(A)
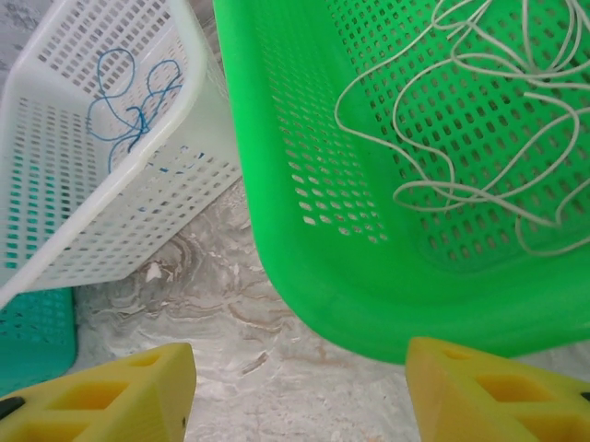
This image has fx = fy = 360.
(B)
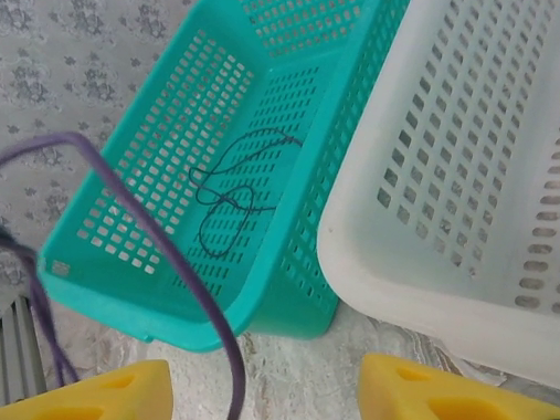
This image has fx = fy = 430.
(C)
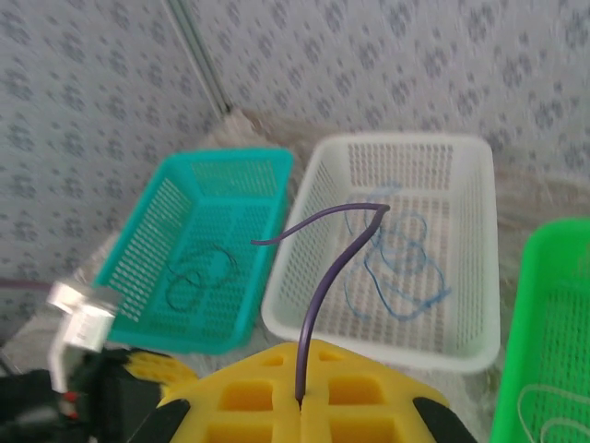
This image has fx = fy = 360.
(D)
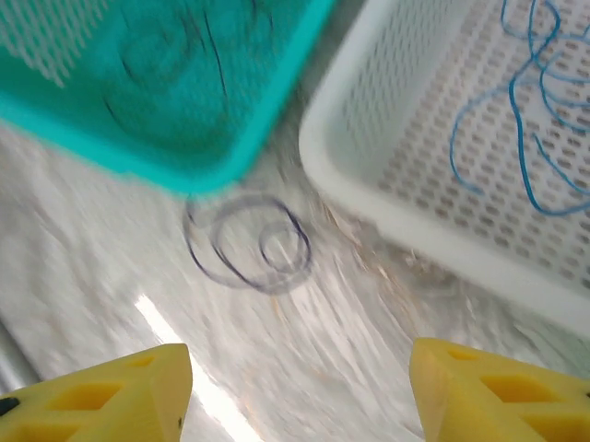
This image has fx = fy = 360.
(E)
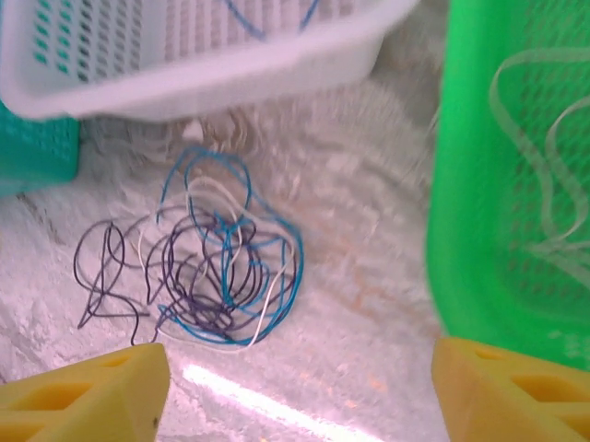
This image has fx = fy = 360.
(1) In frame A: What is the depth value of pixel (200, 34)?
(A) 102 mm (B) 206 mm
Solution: B
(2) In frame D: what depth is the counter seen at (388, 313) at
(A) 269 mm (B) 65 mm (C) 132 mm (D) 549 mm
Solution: A
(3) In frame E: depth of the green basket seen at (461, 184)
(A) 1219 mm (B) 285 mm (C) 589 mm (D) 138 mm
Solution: D
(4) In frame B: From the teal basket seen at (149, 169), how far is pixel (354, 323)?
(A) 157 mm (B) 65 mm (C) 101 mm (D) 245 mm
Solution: D
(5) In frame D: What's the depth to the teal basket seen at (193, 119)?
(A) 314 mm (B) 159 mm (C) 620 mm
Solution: A
